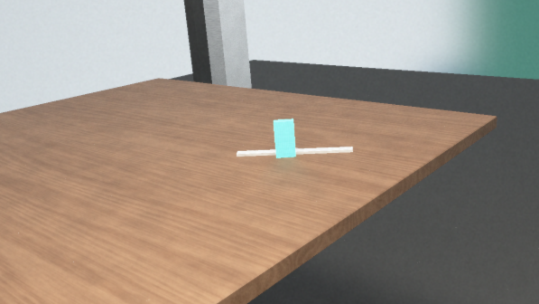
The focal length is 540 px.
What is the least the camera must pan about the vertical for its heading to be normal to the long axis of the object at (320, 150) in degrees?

7

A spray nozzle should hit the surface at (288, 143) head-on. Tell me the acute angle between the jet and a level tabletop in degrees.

0

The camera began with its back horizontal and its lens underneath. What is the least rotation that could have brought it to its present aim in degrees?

72

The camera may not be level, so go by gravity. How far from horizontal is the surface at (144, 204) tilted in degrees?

0

